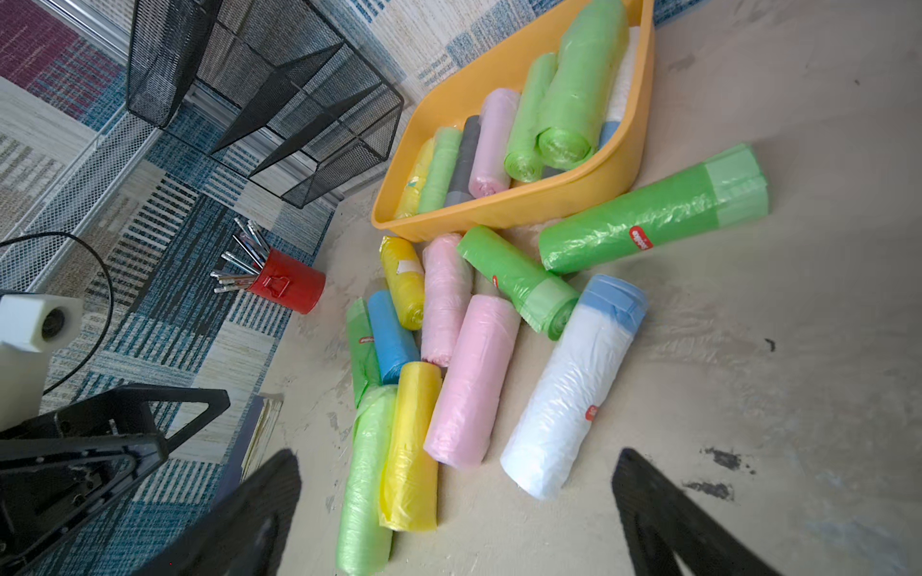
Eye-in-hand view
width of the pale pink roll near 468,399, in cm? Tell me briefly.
Probably around 4.8cm.
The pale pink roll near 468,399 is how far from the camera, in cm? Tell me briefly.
It's 26.8cm away.
